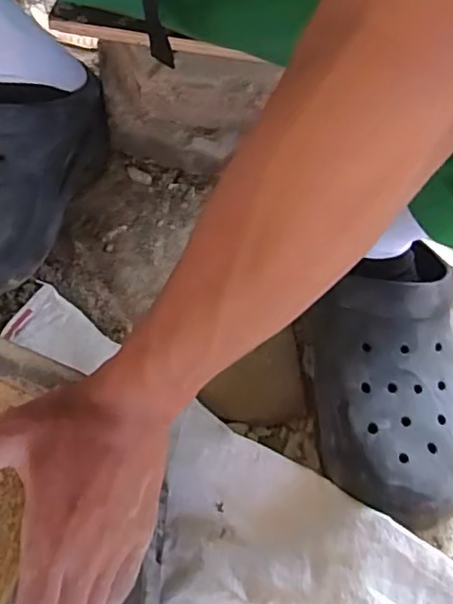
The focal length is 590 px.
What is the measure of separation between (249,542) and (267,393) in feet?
0.35

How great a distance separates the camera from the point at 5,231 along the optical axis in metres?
0.46

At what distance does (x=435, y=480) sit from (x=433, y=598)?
0.211ft

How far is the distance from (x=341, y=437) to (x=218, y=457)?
88 millimetres

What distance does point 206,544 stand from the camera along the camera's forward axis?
46.0cm

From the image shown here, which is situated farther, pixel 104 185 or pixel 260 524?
pixel 104 185

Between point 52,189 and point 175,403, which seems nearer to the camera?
point 175,403

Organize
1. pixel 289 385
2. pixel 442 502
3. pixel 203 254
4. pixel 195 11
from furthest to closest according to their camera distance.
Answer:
pixel 289 385
pixel 442 502
pixel 195 11
pixel 203 254

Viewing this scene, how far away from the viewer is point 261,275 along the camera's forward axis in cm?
22.3

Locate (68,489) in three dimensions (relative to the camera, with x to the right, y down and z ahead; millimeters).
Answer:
(-83, 93, 328)

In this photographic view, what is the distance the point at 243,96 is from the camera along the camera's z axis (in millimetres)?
506

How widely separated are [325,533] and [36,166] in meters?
0.36

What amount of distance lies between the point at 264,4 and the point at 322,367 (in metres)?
0.26

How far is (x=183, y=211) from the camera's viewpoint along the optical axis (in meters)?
0.57

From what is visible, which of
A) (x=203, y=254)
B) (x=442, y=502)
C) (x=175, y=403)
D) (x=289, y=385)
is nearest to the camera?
(x=203, y=254)

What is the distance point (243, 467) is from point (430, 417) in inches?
5.29

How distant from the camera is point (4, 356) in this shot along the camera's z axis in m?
0.39

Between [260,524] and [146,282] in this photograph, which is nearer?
[260,524]

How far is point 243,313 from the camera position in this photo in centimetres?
24.6

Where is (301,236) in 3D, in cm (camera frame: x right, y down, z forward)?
(2.5, -2.4, 20.4)

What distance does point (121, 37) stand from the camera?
1.631ft

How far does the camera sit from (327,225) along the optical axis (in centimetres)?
19.7

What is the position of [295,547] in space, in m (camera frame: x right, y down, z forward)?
(0.044, 0.157, 0.440)
